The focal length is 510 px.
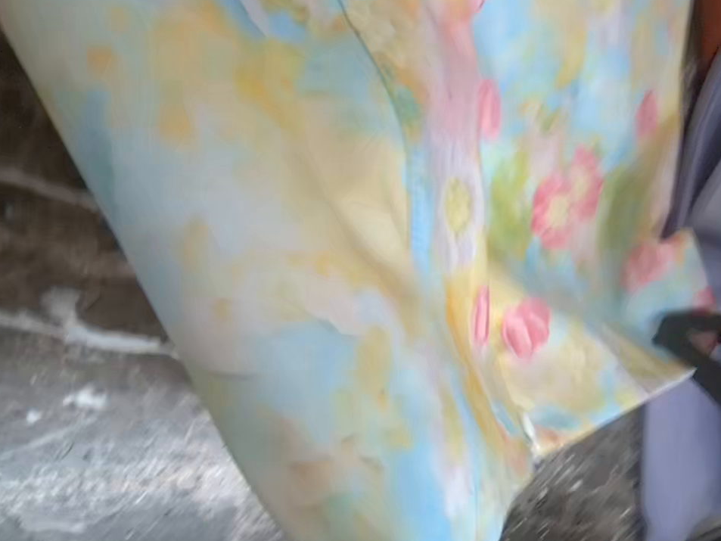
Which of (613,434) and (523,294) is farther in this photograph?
(613,434)

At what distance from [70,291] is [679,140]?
0.395 m

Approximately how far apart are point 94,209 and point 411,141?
4.47 inches

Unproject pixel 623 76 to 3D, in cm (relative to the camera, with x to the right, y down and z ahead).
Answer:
(15.8, -10.7, 31.8)

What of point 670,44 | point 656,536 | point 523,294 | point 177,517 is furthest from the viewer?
point 656,536

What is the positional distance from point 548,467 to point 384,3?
0.287 m

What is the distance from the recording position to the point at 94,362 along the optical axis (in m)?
0.178

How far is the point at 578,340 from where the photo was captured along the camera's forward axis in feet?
0.939

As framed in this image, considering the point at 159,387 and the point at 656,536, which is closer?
the point at 159,387

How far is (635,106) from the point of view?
331 mm

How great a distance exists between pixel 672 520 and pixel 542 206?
338 mm

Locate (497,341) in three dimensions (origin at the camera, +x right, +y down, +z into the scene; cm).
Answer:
(7.0, 3.5, 25.7)

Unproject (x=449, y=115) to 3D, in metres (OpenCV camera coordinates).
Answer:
(0.037, -0.059, 0.219)

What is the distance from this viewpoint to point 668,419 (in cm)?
41.4

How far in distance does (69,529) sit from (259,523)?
76mm

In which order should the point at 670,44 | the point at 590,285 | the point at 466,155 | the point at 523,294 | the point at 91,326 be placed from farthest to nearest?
1. the point at 670,44
2. the point at 590,285
3. the point at 523,294
4. the point at 466,155
5. the point at 91,326

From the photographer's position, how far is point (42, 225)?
0.552 feet

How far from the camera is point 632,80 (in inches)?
12.79

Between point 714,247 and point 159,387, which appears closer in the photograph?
point 159,387

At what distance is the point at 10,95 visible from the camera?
16.2 cm

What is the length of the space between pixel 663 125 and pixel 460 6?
0.672 ft

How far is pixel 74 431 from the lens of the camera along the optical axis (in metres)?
0.176

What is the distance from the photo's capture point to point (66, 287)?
0.172 metres
